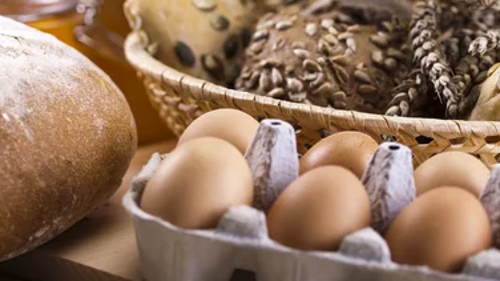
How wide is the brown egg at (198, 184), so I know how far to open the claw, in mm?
Roughly 43 mm.
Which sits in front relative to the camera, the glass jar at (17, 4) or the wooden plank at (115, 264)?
The wooden plank.
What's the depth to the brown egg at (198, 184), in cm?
Roughly 65.1 cm.
